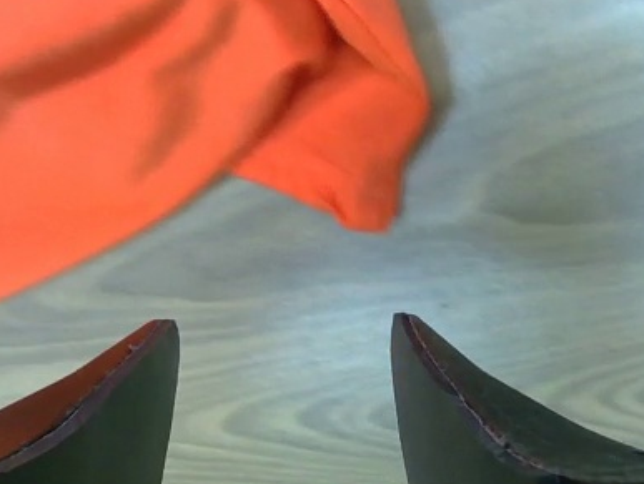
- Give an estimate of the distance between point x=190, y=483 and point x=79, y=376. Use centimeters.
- 18.8 centimetres
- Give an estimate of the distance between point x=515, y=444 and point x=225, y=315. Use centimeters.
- 18.1 centimetres
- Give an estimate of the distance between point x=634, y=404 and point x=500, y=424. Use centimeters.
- 13.9 centimetres
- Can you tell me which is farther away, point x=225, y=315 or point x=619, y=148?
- point x=225, y=315
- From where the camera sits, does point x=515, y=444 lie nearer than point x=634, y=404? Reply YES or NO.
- YES
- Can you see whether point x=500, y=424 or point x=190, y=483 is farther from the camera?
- point x=190, y=483
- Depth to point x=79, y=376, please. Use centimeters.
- 10.6 centimetres
